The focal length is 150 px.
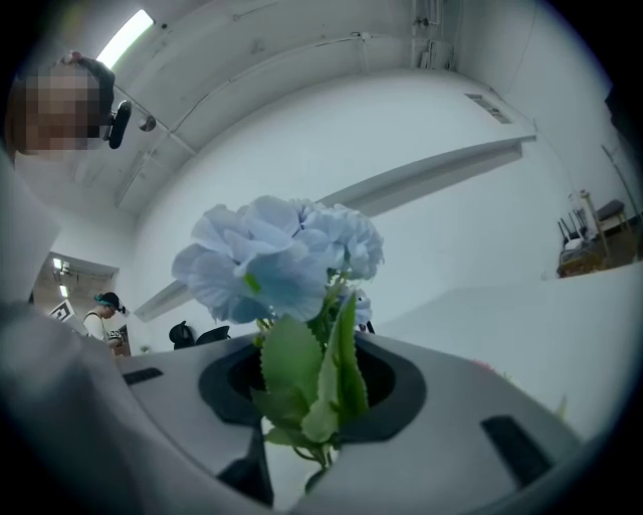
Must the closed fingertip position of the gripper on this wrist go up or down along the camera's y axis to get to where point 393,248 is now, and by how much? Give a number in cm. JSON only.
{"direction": "up", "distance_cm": 9.6}

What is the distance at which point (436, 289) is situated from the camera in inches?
26.63

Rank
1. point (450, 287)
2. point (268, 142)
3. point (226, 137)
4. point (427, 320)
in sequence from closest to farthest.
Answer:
point (427, 320) < point (450, 287) < point (268, 142) < point (226, 137)

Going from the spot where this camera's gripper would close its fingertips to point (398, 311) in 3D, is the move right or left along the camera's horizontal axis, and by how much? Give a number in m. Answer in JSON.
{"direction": "right", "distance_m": 0.441}

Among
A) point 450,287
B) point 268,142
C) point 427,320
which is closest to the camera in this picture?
point 427,320

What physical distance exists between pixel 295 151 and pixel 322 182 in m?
0.375

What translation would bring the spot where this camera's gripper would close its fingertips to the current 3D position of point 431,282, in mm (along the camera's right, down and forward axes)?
(634, 84, 586)

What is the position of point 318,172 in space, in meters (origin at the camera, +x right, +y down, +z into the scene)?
(0.025, -0.506, 0.842)

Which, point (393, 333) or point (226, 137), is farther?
point (226, 137)

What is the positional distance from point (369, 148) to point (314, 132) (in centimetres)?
44.3

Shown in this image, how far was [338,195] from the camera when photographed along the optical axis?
2.667ft

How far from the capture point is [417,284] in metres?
0.711

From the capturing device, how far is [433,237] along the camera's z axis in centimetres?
73.9

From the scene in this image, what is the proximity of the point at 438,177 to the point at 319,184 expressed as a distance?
827mm

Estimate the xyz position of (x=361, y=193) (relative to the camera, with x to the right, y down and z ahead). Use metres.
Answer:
(0.282, -0.384, 0.863)

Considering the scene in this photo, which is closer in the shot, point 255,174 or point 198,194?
point 255,174

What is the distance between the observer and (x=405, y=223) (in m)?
0.799

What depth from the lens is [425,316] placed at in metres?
0.527

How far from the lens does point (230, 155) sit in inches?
45.06

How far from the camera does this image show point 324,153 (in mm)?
868

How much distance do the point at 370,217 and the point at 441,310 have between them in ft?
2.007

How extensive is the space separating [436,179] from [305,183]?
0.882m

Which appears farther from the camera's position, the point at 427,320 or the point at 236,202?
the point at 236,202

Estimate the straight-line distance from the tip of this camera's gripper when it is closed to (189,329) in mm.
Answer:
1530

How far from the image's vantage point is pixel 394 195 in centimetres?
85.3

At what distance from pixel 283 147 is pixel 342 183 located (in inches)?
23.32

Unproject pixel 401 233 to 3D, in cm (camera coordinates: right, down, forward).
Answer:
(49.4, -13.0, 79.3)
